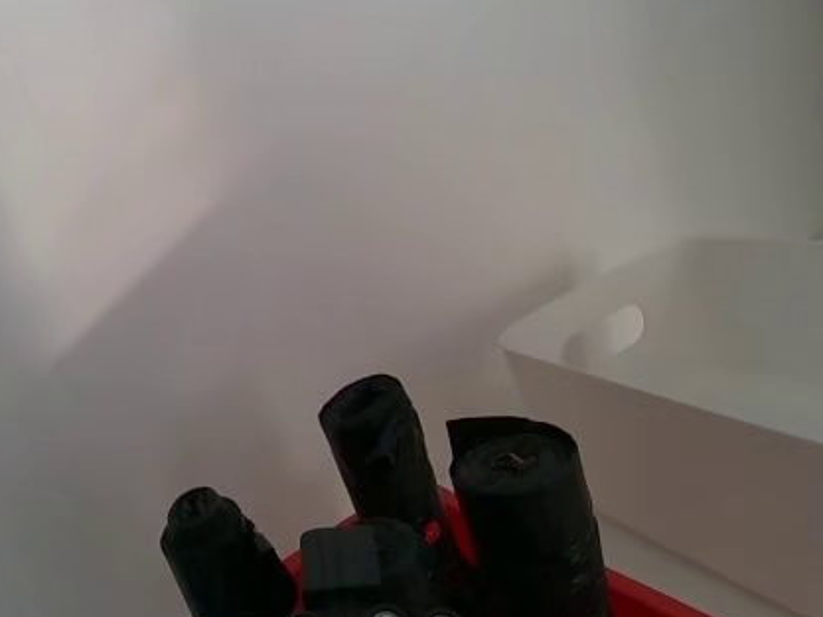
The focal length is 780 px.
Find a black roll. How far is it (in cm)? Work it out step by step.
Pixel: (233, 580)
Opposite edges: (177, 586), (267, 541)
Span in the image = sqrt((267 - 177)^2 + (586 - 541)^2) = 101 px
Physical span: about 4.2 cm
Distance = focal length * physical span / span in the image = 780 * 4.2 / 101 = 32.4 cm
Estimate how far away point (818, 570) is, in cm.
36.5
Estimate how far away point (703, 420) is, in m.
0.377
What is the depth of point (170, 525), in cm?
32.7
